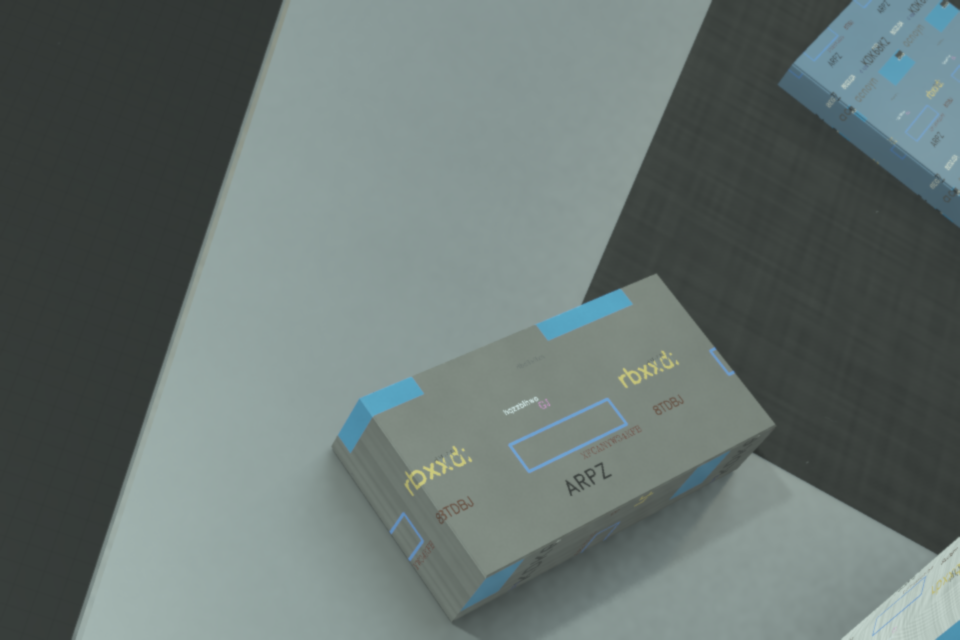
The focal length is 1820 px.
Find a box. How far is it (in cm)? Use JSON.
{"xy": [548, 441], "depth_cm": 72.3}
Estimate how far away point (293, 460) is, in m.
0.719
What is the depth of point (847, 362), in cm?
87.0
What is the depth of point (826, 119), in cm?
97.0
